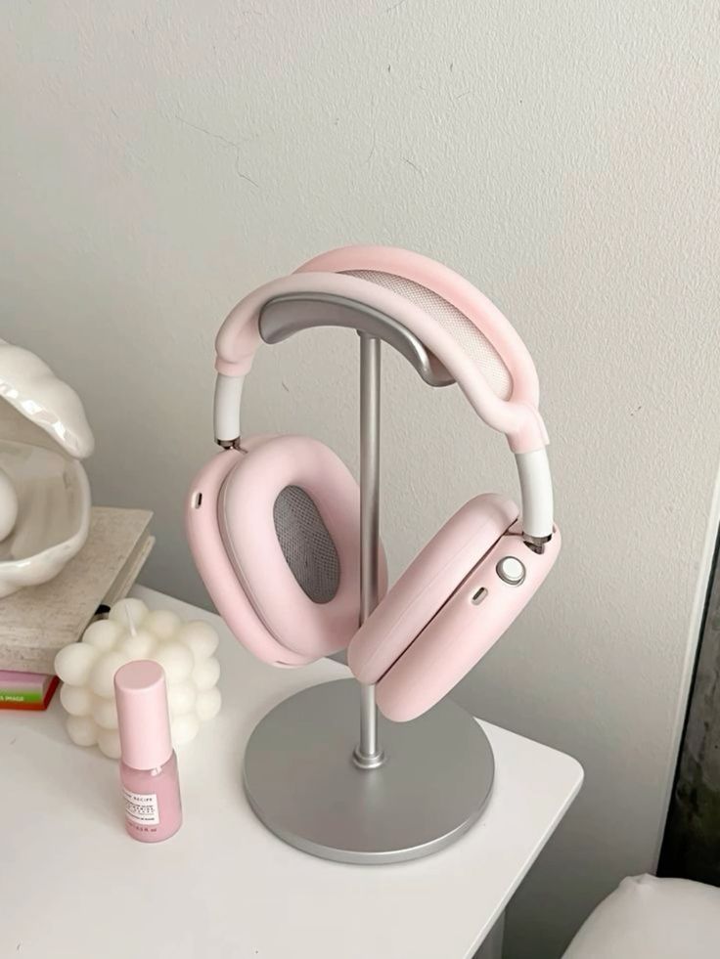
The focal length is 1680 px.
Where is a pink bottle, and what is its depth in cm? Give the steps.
Position in the image: (148, 754)
Edges: (138, 660), (156, 842)
Size in pixels = sqrt((156 - 138)^2 + (842 - 660)^2) = 183 px
True size ≈ 8.2 cm
Depth = focal length * true size / size in pixels = 1680 * 8.2 / 183 = 75.3 cm
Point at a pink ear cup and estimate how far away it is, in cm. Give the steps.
Position in the image: (258, 549)
Edges: (250, 438), (301, 665)
Size in pixels = sqrt((301 - 250)^2 + (665 - 438)^2) = 233 px
True size ≈ 10.3 cm
Depth = focal length * true size / size in pixels = 1680 * 10.3 / 233 = 74.3 cm
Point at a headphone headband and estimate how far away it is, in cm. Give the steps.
Position in the image: (434, 341)
Edges: (247, 297), (543, 423)
Size in pixels = sqrt((543 - 247)^2 + (423 - 297)^2) = 322 px
True size ≈ 13.0 cm
Depth = focal length * true size / size in pixels = 1680 * 13.0 / 322 = 67.8 cm
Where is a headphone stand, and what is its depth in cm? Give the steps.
Position in the image: (325, 735)
Edges: (356, 305), (368, 860)
Size in pixels = sqrt((368 - 356)^2 + (860 - 305)^2) = 555 px
True size ≈ 26.4 cm
Depth = focal length * true size / size in pixels = 1680 * 26.4 / 555 = 79.9 cm
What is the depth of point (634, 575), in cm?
87.0
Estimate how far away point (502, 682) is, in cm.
95.5
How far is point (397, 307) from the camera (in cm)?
65.4
